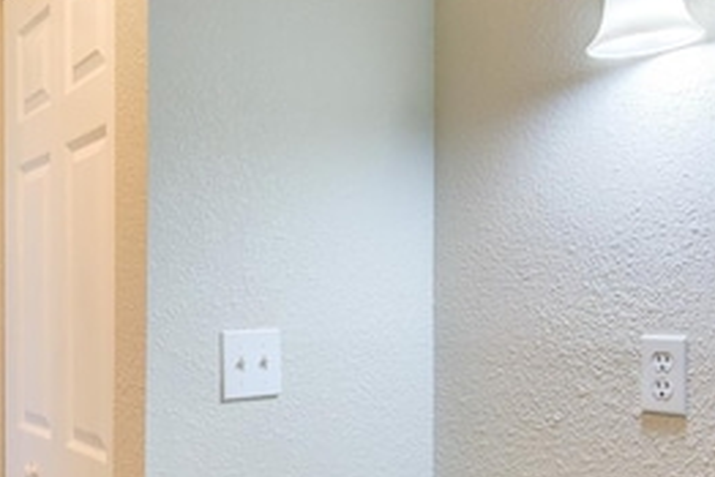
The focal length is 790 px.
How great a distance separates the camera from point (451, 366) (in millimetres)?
1403

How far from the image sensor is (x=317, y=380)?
1.30 metres

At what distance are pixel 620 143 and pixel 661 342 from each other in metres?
0.29

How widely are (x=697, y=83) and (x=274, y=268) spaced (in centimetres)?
63

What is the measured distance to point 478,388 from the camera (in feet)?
4.44

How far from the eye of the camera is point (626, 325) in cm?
116

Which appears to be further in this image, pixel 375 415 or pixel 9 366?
pixel 9 366

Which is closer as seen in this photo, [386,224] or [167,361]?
[167,361]

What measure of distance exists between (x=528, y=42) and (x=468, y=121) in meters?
0.16

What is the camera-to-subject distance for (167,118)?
117 cm

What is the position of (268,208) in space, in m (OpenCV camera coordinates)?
(-0.15, -0.04, 1.27)

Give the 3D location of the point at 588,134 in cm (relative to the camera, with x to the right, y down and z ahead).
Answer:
(33, -14, 124)

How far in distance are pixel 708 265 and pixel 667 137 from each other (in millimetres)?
182

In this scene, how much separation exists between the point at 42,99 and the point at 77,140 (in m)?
0.27

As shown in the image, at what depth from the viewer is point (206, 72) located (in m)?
1.22

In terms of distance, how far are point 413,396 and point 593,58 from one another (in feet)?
2.01

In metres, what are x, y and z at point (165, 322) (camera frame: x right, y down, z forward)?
(-0.29, 0.13, 1.14)

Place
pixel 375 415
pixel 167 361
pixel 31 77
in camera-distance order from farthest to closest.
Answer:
pixel 31 77 → pixel 375 415 → pixel 167 361

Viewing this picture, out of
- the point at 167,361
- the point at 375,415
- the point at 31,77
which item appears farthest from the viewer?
the point at 31,77

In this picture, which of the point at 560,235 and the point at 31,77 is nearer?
the point at 560,235

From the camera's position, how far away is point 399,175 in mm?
1427

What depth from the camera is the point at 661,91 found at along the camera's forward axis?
1.16 m

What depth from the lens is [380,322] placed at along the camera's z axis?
4.53 ft
